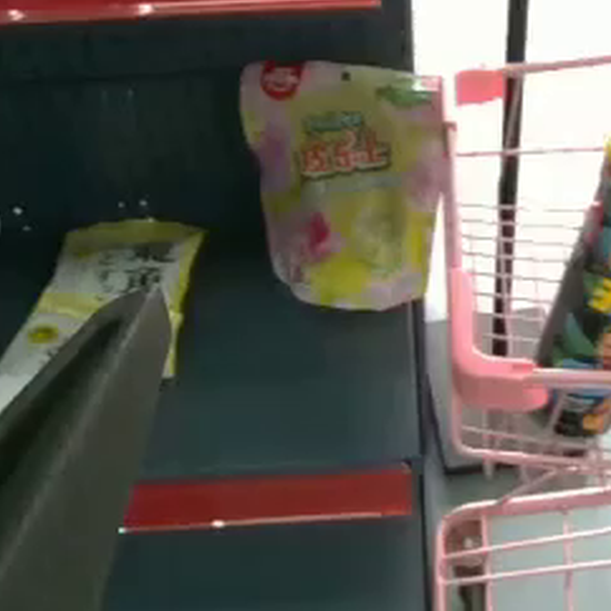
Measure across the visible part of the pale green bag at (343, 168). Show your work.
True span: about 20.0 cm
Edge pixels: (343, 64), (343, 306)
Span in pixels = 306 - 64 = 242 px
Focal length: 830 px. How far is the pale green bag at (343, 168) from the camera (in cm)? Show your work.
Depth = focal length * true span / span in pixels = 830 * 20.0 / 242 = 68.6 cm
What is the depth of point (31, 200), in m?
0.777
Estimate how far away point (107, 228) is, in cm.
79.0
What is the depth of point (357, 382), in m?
0.682
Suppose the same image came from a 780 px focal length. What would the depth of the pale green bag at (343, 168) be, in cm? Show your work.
Depth = focal length * true span / span in pixels = 780 * 20.0 / 242 = 64.5 cm
